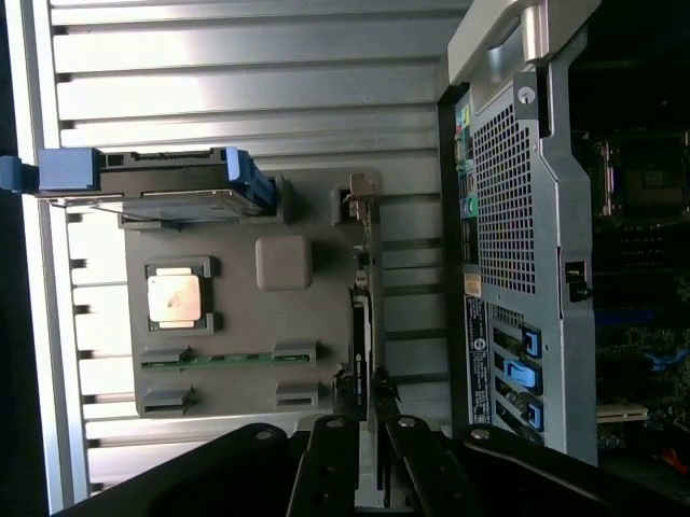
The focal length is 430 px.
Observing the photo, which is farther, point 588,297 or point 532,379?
point 532,379

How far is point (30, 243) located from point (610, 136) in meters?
0.50

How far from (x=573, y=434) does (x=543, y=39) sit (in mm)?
195

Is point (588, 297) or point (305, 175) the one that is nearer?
point (588, 297)

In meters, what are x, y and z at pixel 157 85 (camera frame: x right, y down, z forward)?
(-0.160, -0.153, 0.363)

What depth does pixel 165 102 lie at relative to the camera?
1.192ft

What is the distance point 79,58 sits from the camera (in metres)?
0.36

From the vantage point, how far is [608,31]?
28.6cm

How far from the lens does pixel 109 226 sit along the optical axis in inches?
14.40

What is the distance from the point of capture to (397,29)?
0.36m

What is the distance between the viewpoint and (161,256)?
0.36m

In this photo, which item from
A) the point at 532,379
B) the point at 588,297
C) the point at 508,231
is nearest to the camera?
the point at 588,297

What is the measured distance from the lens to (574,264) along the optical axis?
205 millimetres

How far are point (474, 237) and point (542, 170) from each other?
0.11 meters

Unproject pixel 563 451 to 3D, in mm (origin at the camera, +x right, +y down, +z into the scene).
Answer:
(110, 94, 210)

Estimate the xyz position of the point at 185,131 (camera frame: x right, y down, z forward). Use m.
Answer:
(-0.136, -0.114, 0.365)

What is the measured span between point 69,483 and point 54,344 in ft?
0.41

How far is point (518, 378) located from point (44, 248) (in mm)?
389

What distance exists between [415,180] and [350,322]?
5.80 inches

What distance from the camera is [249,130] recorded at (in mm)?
366

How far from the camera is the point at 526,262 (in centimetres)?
24.1

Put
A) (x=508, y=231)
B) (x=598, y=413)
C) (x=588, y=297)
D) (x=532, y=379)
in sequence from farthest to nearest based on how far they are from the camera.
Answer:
(x=598, y=413)
(x=508, y=231)
(x=532, y=379)
(x=588, y=297)
